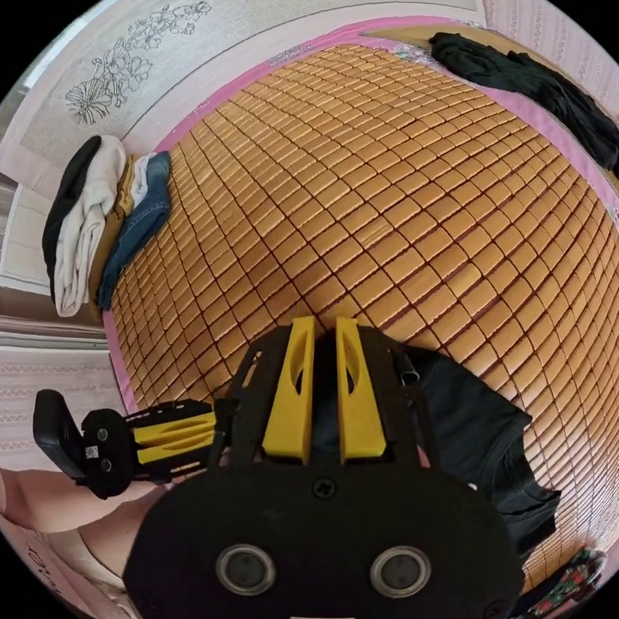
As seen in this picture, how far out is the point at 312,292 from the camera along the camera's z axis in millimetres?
263

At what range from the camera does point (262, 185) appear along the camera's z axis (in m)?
0.32

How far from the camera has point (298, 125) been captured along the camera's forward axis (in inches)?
12.77

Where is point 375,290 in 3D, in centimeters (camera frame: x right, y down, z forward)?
(7.6, -2.2, 24.0)

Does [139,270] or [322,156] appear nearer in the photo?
[322,156]

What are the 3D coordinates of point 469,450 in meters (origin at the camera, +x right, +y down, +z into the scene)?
(0.183, 0.163, 0.173)

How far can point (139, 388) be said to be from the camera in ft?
1.17

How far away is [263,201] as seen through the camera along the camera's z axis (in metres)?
0.31

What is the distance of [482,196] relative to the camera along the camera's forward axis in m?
0.21

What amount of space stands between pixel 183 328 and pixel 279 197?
25.9 centimetres

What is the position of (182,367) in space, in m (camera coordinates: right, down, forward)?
(-0.213, 0.093, 0.318)

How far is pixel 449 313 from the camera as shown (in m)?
0.21

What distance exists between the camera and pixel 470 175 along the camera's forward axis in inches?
8.61

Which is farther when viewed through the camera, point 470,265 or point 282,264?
point 282,264

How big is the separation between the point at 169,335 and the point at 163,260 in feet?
0.50

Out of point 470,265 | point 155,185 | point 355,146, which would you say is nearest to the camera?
point 470,265

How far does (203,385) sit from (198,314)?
11.1 cm

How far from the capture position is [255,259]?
0.985 ft

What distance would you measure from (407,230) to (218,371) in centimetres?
31.8

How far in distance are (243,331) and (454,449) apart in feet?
1.00

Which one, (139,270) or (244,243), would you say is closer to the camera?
(244,243)

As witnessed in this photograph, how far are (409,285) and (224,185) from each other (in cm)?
36.2

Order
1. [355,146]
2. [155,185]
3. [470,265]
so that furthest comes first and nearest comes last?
1. [155,185]
2. [355,146]
3. [470,265]
